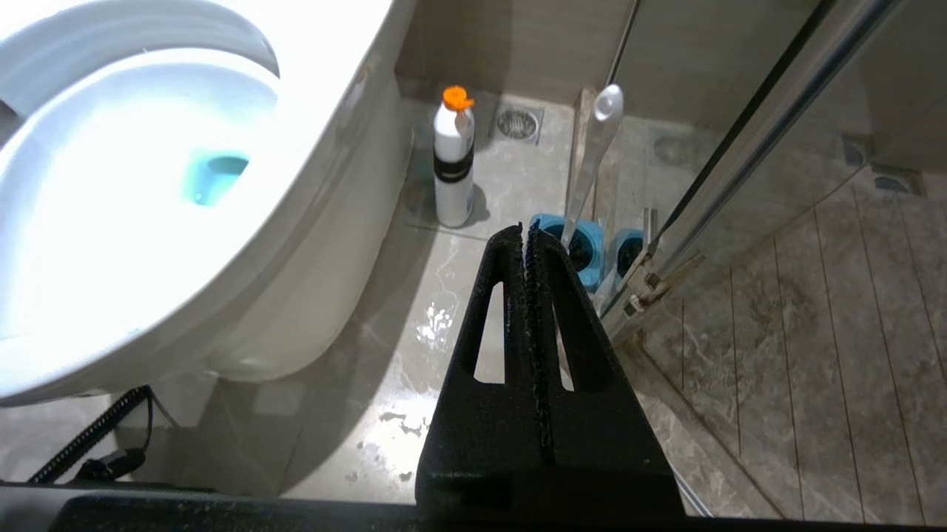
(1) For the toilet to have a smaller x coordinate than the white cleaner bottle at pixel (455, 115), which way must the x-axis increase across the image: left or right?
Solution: right
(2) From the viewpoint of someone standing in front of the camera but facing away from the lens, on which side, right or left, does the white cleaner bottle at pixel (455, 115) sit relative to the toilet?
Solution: right
